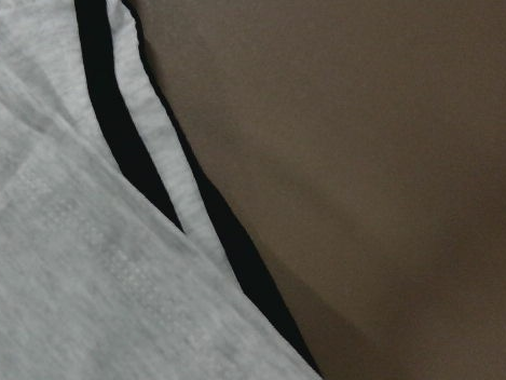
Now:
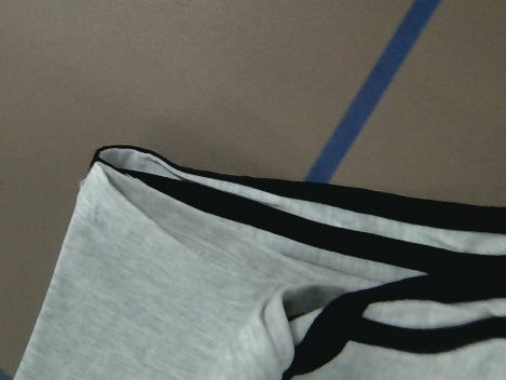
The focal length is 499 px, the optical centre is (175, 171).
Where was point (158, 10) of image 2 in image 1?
out of view
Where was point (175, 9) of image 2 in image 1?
out of view
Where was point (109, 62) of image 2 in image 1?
out of view
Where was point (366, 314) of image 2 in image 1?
out of view
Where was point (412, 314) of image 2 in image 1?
out of view
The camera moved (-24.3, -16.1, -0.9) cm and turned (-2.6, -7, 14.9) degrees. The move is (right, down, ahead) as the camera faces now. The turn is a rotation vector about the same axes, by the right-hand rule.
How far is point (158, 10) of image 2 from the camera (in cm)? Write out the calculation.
In image 1: out of view, so can't triangulate
Depth ~ 25.0 cm
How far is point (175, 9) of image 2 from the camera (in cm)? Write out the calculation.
In image 1: out of view, so can't triangulate
Depth ~ 24.8 cm
